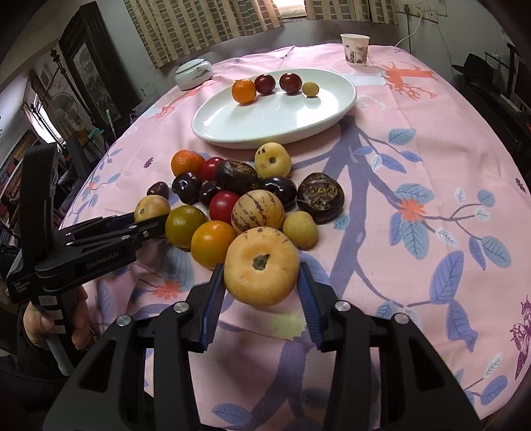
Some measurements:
In a camera frame with z pointing forward, is the z-offset from the orange @ (x=244, y=92) to the round yellow fruit @ (x=261, y=273) negative or positive? negative
Suppose a depth sensor's output is colored so far things are bright and near things are dark. Which of the orange @ (x=244, y=92) or the small yellow fruit @ (x=299, y=228) shows up brighter? the orange
